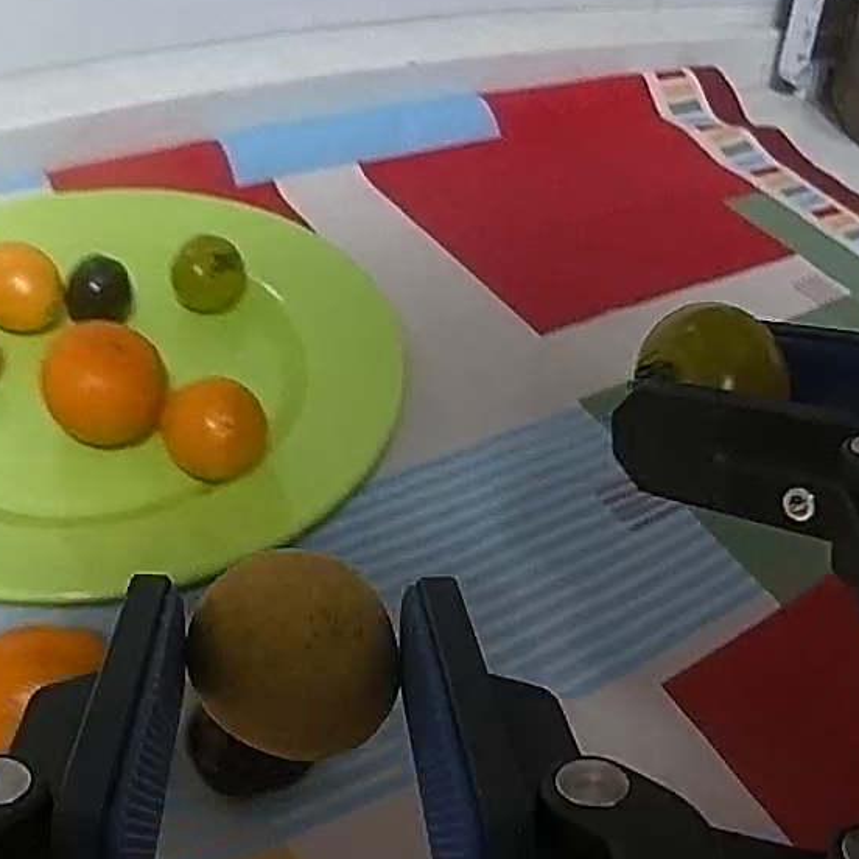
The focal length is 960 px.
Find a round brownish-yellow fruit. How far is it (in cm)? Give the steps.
Position in the image: (288, 635)
Edges: (293, 551), (293, 760)
Span in pixels = 760 - 551 = 209 px
Physical span: about 2.7 cm
Distance = focal length * physical span / span in pixels = 960 * 2.7 / 209 = 12.4 cm
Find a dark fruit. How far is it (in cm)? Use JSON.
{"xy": [721, 347], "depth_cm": 14.8}
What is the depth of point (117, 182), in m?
0.427
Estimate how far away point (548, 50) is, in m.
0.521
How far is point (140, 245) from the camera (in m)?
0.388
